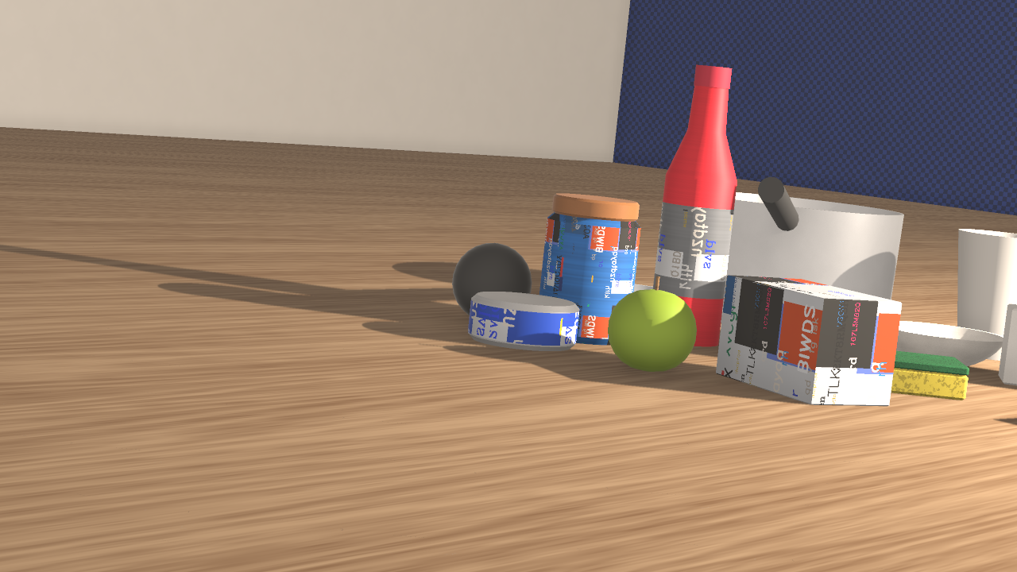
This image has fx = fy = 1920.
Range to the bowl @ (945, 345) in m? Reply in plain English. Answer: Its depth is about 1.61 meters.
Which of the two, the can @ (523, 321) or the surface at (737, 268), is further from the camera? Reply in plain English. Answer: The surface at (737, 268).
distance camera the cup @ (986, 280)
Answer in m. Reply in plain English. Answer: That's 1.71 meters.
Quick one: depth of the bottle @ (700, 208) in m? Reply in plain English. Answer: Roughly 1.58 meters.
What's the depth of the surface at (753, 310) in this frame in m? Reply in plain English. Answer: Looks like 1.41 meters.
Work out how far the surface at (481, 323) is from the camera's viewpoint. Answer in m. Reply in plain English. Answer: It's about 1.48 meters away.
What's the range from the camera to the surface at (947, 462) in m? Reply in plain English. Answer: It's roughly 1.16 meters from the lens.
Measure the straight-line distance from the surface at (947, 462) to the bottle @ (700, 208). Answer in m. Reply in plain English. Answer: About 0.46 meters, straight-line.
